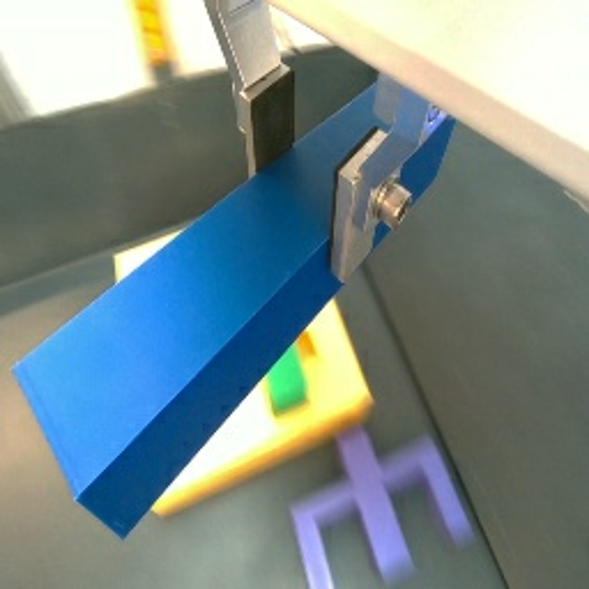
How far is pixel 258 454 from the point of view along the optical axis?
13.90 inches

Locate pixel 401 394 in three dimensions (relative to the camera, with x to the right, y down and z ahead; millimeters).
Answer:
(134, 89, 421)

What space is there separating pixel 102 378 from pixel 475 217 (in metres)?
0.398

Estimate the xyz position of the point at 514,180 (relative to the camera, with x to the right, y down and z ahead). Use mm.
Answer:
(232, -87, 365)

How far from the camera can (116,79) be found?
46.7cm

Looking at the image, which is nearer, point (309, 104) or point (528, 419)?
point (528, 419)

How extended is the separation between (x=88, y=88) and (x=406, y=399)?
49.5 cm

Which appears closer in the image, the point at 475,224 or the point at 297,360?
the point at 297,360

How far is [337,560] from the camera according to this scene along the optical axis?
0.350 metres

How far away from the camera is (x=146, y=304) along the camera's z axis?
107 mm

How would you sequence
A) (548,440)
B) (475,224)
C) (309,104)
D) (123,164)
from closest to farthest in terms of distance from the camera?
(548,440) → (475,224) → (123,164) → (309,104)

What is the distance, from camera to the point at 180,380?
0.310 ft

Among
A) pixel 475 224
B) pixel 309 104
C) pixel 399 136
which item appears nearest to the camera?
pixel 399 136

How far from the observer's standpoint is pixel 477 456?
1.195ft

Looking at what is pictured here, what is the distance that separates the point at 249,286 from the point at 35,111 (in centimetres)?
44.6

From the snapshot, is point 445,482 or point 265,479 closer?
point 445,482

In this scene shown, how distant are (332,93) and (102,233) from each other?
1.174ft

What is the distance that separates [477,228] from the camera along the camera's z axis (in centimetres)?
38.8

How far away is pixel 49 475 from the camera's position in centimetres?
38.5

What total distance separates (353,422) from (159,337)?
322mm

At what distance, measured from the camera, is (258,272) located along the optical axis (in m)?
0.114

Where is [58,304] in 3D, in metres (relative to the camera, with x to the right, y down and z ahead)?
(-0.308, 0.011, 0.478)

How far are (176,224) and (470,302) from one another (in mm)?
403
